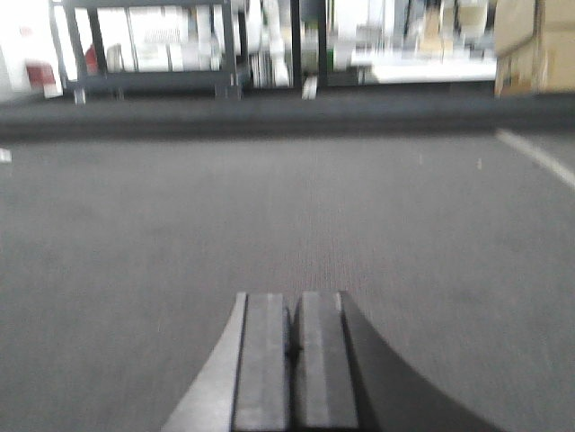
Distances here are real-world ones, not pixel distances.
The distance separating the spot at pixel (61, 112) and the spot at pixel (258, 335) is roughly 102.8 centimetres.
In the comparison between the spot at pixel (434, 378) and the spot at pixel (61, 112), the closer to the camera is the spot at pixel (434, 378).
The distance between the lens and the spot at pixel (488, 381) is 31.8 centimetres.
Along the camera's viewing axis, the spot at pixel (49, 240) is 54.8 centimetres out.
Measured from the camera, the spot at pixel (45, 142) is 98.2 centimetres away.
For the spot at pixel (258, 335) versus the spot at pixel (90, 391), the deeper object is the spot at pixel (90, 391).
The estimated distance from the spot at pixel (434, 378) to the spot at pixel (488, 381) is 3.7 centimetres.
